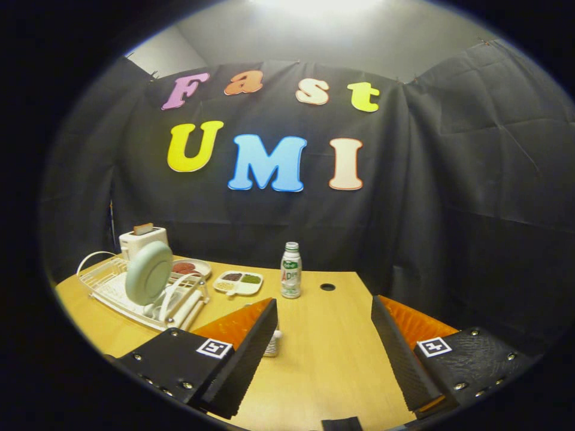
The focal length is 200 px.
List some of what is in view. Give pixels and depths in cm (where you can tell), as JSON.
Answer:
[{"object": "black cloth wall", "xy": [478, 209], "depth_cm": 42.6}, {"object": "dish rack", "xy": [119, 293]}, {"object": "bare wooden table", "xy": [329, 359], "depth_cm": 28.9}, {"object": "plate", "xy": [148, 273]}]

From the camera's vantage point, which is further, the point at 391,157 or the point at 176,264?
the point at 391,157

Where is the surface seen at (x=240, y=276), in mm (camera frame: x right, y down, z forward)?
(-184, 254, 689)

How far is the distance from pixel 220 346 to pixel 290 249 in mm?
485

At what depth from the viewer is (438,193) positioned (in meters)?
0.630

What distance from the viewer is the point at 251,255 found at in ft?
3.059

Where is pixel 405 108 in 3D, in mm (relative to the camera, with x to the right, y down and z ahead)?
(615, -718, 795)

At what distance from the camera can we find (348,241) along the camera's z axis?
3.016 ft

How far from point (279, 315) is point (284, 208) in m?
0.564

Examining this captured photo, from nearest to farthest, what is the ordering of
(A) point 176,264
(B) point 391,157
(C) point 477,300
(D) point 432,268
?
1. (C) point 477,300
2. (D) point 432,268
3. (A) point 176,264
4. (B) point 391,157

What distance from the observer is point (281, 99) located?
858mm

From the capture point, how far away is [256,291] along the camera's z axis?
0.584 meters

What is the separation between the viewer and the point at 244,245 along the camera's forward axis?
927 mm

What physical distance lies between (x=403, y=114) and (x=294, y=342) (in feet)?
4.092

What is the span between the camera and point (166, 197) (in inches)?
35.22

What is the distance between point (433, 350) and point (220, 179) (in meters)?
0.970

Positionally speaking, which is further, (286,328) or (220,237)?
(220,237)

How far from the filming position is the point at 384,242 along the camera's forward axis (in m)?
0.891
